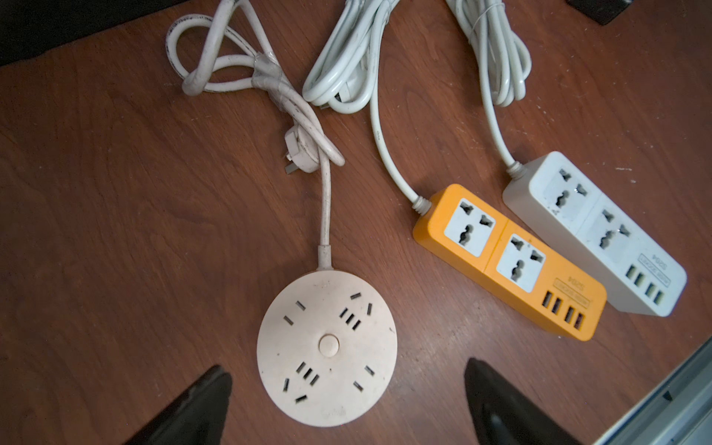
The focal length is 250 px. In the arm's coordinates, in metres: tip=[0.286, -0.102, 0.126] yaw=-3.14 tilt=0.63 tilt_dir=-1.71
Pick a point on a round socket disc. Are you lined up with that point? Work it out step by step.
Round socket disc: pixel (327, 347)
Going straight down, the gripper lands at: (339, 320)
Error right in the image ≈ -0.008 m
Error up in the image ≈ -0.017 m
Image right, in the arm's axes = (cos(yaw), sin(yaw)) = (cos(-3.14), sin(-3.14)) = (-1.000, -0.002)
Image up, in the arm's axes = (-sin(yaw), cos(yaw)) = (0.002, -1.000)
Move = error right × image right + error up × image up = -0.008 × (-1.000, -0.002) + (-0.017) × (0.002, -1.000) = (0.008, 0.017) m
Target = tip + move = (0.286, -0.102) + (0.008, 0.017) = (0.294, -0.085) m
Length of the move = √(0.008² + 0.017²) = 0.019 m
Lined up (within 0.02 m)? 0.019 < 0.02, so yes
